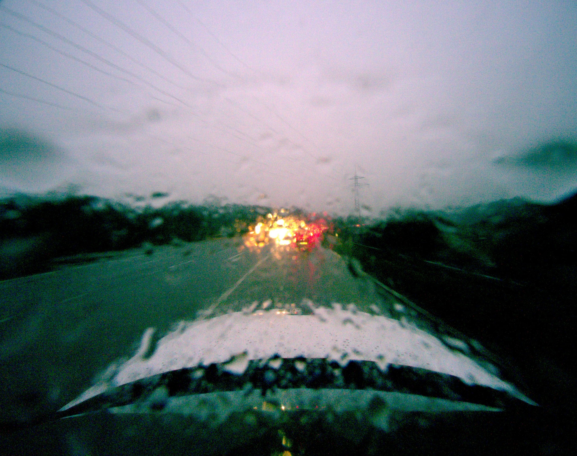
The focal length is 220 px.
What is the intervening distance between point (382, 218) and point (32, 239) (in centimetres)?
2863

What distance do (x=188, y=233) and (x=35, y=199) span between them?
18375 mm

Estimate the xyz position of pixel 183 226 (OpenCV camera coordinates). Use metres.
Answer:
(-12.97, -0.07, 25.80)

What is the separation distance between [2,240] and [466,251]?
83.3 feet

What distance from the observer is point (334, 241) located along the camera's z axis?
17.4m

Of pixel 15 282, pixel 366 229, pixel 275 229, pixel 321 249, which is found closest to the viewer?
pixel 15 282

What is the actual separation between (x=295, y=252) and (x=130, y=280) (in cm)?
877

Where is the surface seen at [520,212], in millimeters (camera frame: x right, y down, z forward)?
(29630, -1857, 28040)

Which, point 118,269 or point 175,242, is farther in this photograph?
point 175,242

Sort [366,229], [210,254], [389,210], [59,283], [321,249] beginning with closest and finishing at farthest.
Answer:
[59,283], [210,254], [321,249], [389,210], [366,229]

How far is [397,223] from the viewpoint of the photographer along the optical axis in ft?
49.7

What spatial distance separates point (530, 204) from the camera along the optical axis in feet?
86.2

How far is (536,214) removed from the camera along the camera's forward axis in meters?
25.6

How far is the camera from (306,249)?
13699 millimetres

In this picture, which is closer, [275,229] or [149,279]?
[149,279]

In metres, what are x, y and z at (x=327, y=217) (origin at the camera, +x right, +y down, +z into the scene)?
(9.77, -2.60, 60.29)

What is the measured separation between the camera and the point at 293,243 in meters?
13.8

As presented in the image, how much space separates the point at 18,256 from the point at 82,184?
18.5 metres

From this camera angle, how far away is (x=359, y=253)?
1156 cm

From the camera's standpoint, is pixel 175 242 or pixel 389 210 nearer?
pixel 389 210

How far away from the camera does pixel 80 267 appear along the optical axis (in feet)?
29.6

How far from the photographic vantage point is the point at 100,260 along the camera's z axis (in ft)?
35.3

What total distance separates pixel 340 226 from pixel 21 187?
35741mm
